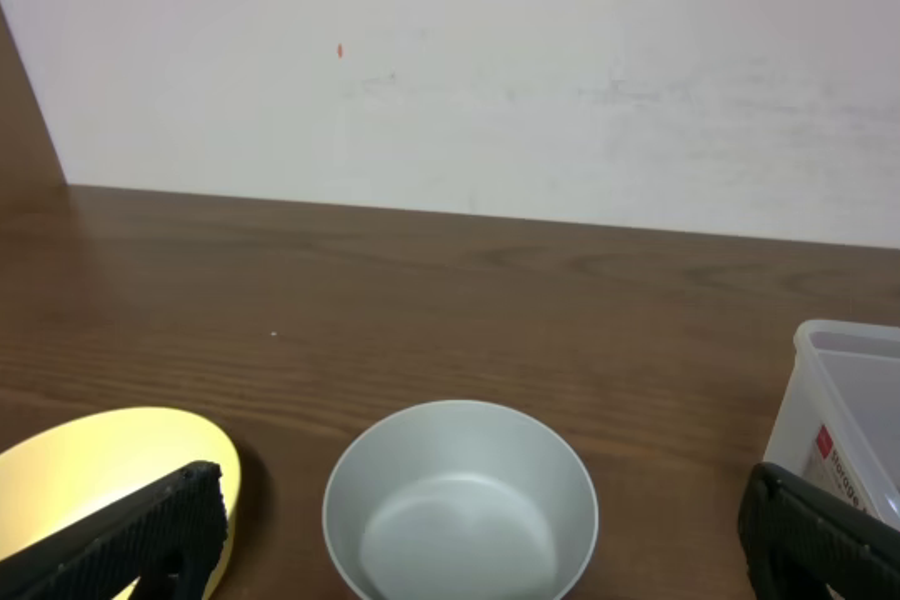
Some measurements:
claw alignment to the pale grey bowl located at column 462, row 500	1 cm to the left / 15 cm down
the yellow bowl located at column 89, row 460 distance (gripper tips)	26 cm
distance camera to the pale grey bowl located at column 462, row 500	29 cm
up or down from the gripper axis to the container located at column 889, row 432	down
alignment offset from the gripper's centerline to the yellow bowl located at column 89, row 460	19 cm to the left / 12 cm down
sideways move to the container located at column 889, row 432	23 cm to the right
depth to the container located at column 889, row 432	29 cm
